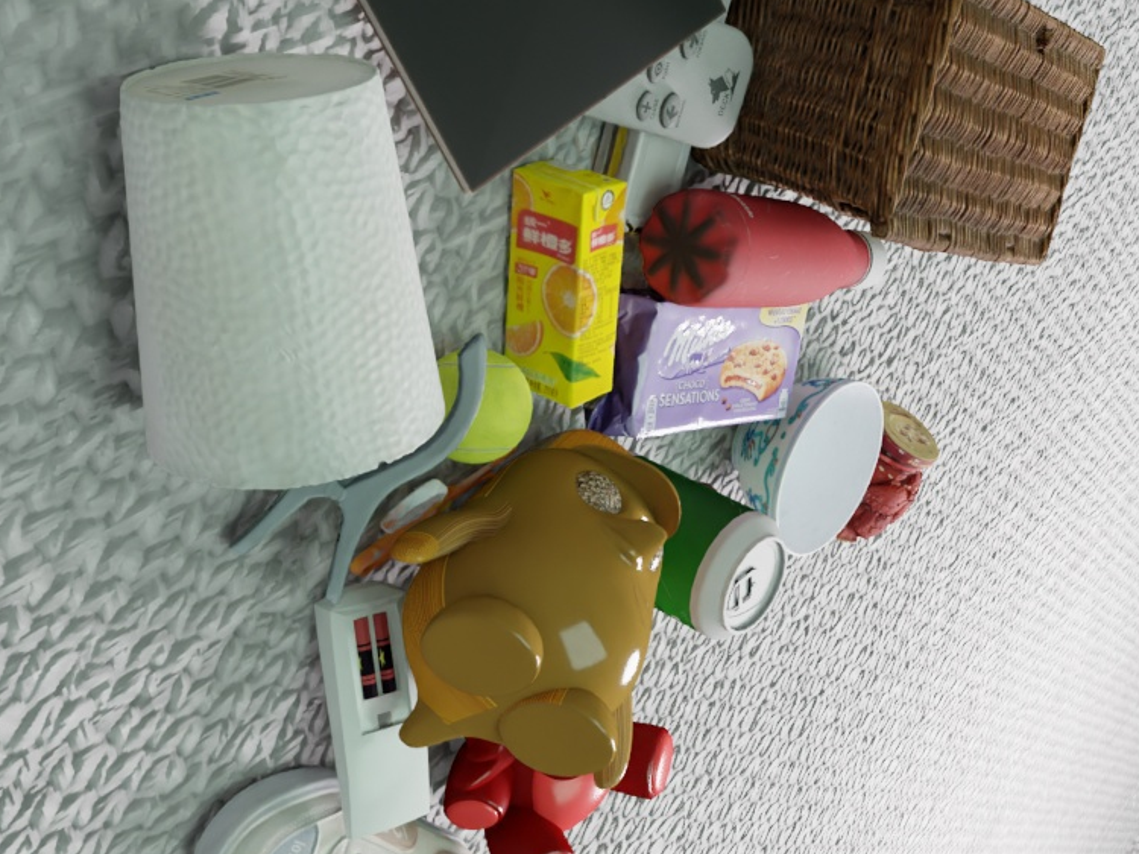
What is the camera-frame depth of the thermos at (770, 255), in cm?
93.4
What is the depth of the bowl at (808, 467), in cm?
109.2
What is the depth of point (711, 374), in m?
0.93
